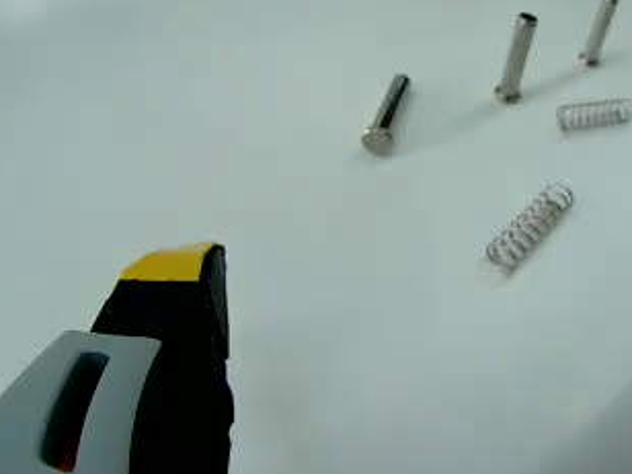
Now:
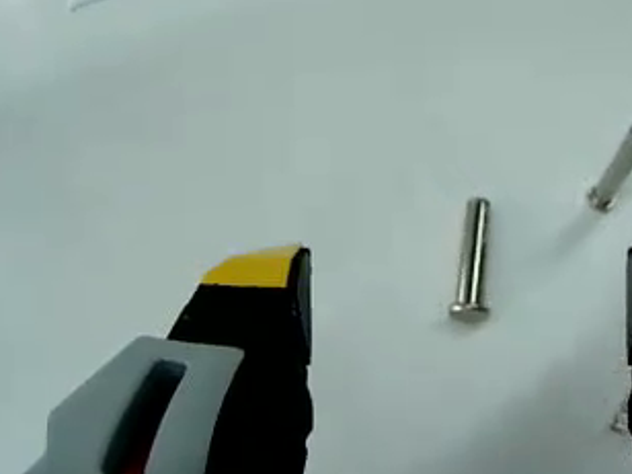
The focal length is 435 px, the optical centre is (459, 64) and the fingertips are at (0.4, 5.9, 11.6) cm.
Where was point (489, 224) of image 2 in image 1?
[408, 96]
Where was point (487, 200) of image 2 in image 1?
[409, 78]
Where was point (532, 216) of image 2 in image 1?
[445, 101]
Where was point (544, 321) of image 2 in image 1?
[440, 167]
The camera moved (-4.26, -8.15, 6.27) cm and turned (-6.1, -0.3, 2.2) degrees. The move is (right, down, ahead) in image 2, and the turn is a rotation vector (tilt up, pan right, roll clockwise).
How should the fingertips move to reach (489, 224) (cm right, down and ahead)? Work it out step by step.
In image 1: (408, 96)
Lens distortion: small
Without the rotation = (408, 96) rotated by (6.1, 0.3, -2.2) degrees = (411, 52)
Shift in y = 52 - 224 = -172 px
Pixels from centre = 52 - 64 = -12 px
Depth = (focal length · move down - pixels from centre · move ahead) / shift = (435 · (-8.15) - (-12) · 6.27) / (-172) = (-3545.25 - (-75.24)) / (-172) = -3470.01 / (-172) = 20.2 cm
Right of the camera ≈ 1.5 cm
Down from the camera ≈ 7.8 cm
Offset = (right, down, depth) - fingertips = (1.5, 7.8, 20.2) - (0.4, 5.9, 11.6) = (1.1, 1.9, 8.6) cm
Between the fingers? no
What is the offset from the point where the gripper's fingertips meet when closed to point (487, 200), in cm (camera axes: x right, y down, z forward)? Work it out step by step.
In image 1: (409, 78)
Lens distortion: small
Without the rotation = (409, 78) rotated by (6.1, 0.3, -2.2) degrees = (411, 34)
Shift in y = 34 - 200 = -166 px
Pixels from centre = 34 - 64 = -30 px
Depth = (focal length · move down - pixels from centre · move ahead) / shift = (435 · (-8.15) - (-30) · 6.27) / (-166) = (-3545.25 - (-188.1)) / (-166) = -3357.15 / (-166) = 20.2 cm
Right of the camera ≈ 1.4 cm
Down from the camera ≈ 6.5 cm
Offset = (right, down, depth) - fingertips = (1.4, 6.5, 20.2) - (0.4, 5.9, 11.6) = (1.0, 0.6, 8.6) cm
Between the fingers? no
